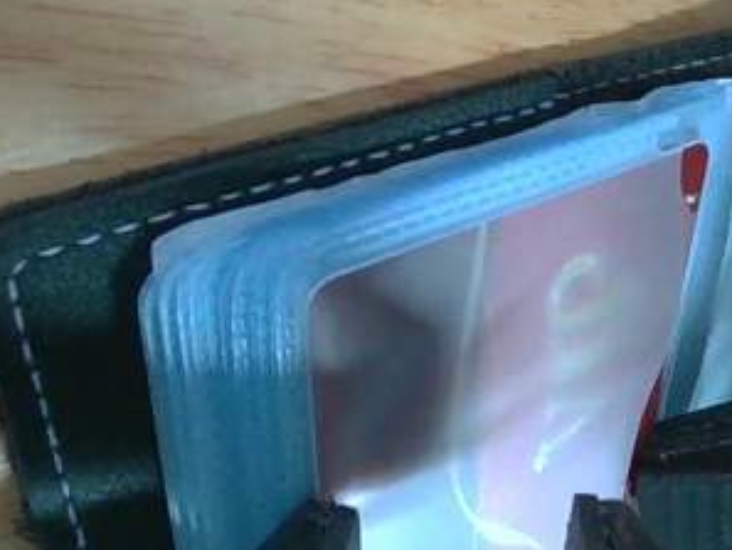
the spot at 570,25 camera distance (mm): 100
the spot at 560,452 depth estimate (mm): 116
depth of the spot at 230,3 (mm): 78
